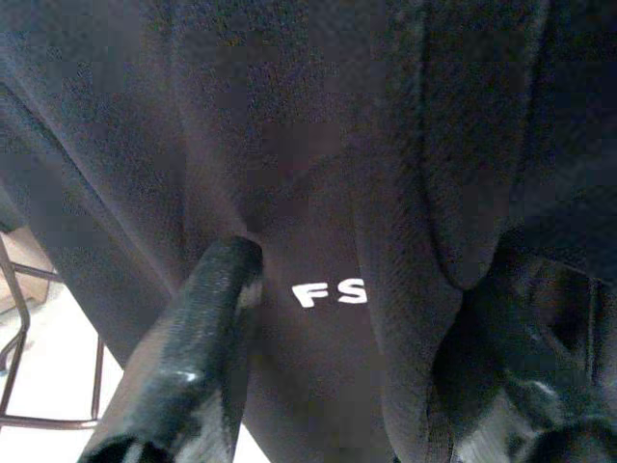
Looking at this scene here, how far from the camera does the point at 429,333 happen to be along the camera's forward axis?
0.220 feet

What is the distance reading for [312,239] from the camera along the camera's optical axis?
10.3cm

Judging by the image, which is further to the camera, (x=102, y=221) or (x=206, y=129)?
(x=102, y=221)

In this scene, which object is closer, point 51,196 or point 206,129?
point 206,129

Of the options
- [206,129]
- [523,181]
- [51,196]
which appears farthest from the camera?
[51,196]

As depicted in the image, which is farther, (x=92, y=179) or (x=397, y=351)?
(x=92, y=179)

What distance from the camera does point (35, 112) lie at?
10.3cm

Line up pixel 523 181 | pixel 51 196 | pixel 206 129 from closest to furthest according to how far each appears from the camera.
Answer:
pixel 523 181 < pixel 206 129 < pixel 51 196

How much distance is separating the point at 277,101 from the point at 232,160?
0.020m

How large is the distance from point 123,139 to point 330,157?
52 millimetres

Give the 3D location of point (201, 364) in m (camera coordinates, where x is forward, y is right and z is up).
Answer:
(0.056, -0.016, -0.019)

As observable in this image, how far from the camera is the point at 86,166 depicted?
0.101 m

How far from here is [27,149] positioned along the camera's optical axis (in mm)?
114

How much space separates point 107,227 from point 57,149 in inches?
1.16

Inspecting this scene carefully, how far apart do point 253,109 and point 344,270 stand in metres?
0.049

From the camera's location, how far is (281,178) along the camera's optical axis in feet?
0.310

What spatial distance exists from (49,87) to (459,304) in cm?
10.0

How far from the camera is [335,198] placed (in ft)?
0.293

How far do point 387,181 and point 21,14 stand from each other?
0.084m

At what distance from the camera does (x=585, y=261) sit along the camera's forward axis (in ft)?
0.217

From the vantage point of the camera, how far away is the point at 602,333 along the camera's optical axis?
0.105 m

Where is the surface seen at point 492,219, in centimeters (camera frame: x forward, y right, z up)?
(6.3, 2.9, 0.2)

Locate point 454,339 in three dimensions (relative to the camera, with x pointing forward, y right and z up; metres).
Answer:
(0.068, 0.025, -0.019)
